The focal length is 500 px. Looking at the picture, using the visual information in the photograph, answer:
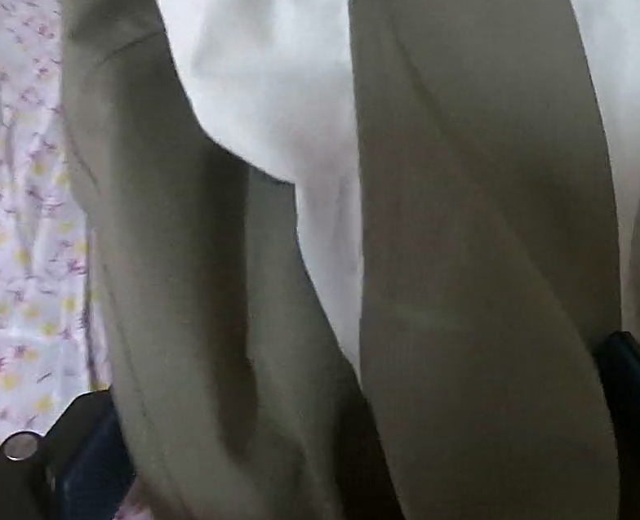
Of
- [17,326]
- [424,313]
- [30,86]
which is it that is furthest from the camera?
[30,86]

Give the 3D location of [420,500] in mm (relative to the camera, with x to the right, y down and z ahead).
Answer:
(15, 39, 73)

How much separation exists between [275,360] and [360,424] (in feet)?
0.061

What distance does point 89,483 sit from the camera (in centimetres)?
7.5

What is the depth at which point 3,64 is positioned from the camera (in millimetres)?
154

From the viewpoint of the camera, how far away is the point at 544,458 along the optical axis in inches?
2.95

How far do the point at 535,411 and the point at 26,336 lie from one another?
117 millimetres

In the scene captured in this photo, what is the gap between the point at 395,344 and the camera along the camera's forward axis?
0.079m

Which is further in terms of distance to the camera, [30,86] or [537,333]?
[30,86]

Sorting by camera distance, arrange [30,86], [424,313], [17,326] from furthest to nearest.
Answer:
[30,86] > [17,326] > [424,313]

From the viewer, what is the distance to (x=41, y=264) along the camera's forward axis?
0.123 metres

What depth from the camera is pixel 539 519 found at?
7.2 centimetres

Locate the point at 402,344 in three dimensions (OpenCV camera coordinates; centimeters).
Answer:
(1.3, 1.4, 7.9)

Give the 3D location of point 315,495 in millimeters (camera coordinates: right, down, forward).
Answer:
(-2, 42, 84)

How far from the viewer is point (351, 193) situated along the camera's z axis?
0.085 metres

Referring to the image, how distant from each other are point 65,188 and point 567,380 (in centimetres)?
13.7

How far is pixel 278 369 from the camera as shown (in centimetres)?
8.8

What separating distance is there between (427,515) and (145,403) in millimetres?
52

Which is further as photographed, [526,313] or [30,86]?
[30,86]

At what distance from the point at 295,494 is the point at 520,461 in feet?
0.128

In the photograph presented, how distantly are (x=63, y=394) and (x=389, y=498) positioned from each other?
0.079m

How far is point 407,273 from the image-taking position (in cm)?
8.2

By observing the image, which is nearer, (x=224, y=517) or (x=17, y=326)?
(x=224, y=517)
